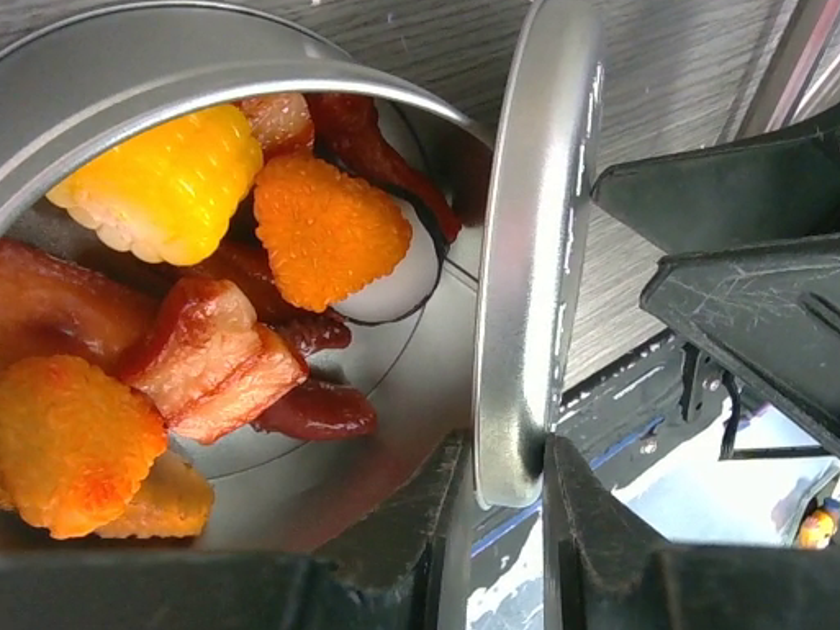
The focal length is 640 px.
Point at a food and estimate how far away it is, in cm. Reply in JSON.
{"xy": [76, 441], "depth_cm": 11.0}
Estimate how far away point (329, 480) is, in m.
0.201
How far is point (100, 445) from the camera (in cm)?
11.2
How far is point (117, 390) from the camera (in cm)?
11.9
